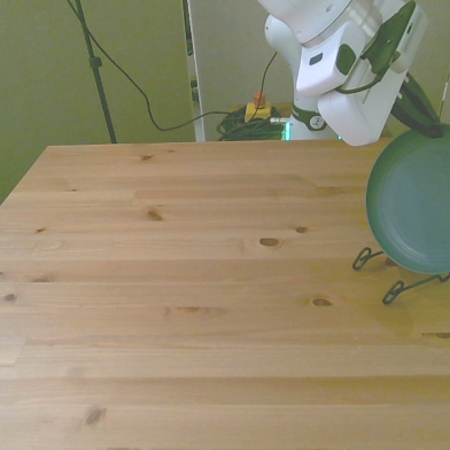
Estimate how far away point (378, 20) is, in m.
0.49
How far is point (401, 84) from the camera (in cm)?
54.6
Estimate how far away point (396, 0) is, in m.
0.55
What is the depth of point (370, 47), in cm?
49.9
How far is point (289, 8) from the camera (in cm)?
46.7
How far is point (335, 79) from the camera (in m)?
0.46
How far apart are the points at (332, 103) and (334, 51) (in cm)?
5.5
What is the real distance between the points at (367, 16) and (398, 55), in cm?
8.4
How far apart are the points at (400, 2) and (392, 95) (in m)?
0.12
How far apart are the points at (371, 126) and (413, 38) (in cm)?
14.6
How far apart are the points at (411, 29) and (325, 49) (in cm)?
14.6
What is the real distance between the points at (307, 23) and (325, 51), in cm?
3.5
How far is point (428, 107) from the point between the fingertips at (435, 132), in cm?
3.9
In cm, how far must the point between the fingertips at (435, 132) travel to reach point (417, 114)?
5.3
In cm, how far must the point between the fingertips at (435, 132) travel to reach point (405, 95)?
7.8
